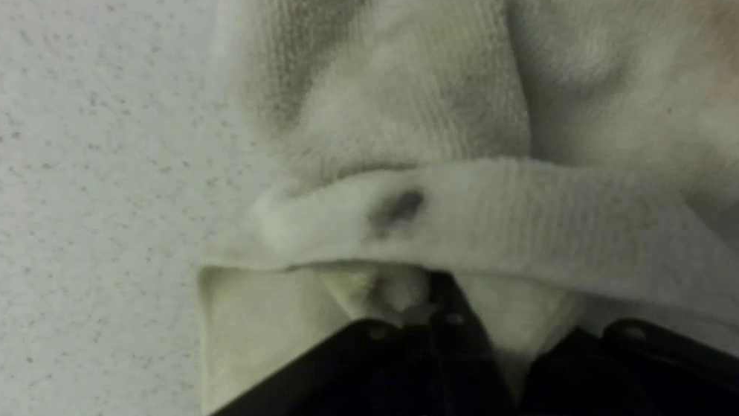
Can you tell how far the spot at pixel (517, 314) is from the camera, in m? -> about 0.128 meters
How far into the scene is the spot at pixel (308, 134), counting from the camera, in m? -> about 0.153 meters
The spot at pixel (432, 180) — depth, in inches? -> about 5.5 inches
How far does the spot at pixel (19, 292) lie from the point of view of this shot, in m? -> about 0.200 meters
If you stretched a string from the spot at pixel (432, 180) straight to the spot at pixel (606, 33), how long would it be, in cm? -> about 5.8 centimeters
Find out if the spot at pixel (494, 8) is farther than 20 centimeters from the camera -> no
